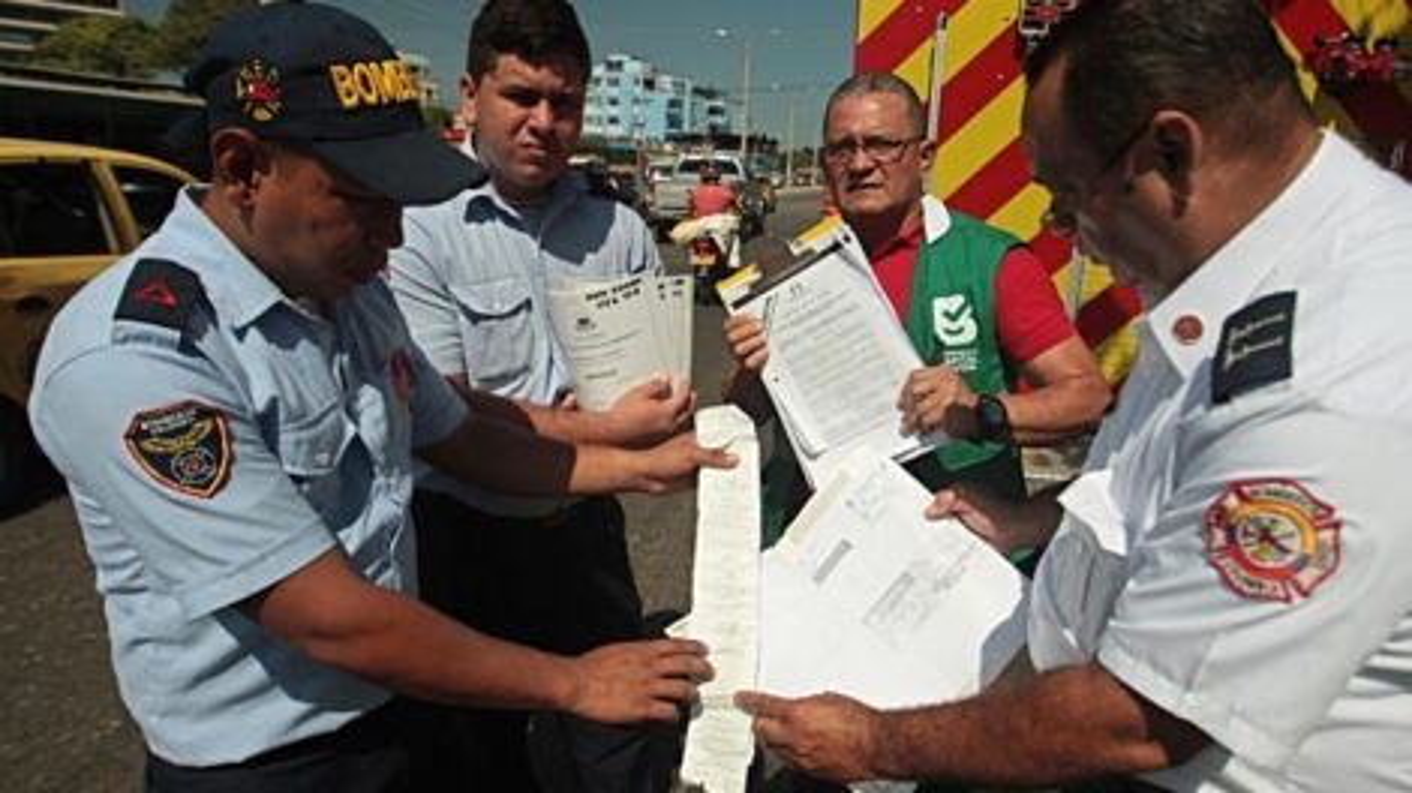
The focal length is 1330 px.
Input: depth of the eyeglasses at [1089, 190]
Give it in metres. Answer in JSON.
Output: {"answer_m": 1.28}
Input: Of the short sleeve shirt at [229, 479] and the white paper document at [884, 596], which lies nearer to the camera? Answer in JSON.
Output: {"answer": "short sleeve shirt"}
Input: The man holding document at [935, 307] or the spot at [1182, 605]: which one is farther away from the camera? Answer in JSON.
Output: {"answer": "man holding document at [935, 307]"}
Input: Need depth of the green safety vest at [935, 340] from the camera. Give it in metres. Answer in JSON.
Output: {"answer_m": 1.98}
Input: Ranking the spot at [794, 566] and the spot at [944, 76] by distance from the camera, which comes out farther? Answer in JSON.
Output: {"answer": "spot at [944, 76]"}
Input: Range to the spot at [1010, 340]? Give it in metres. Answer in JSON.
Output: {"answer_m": 1.98}
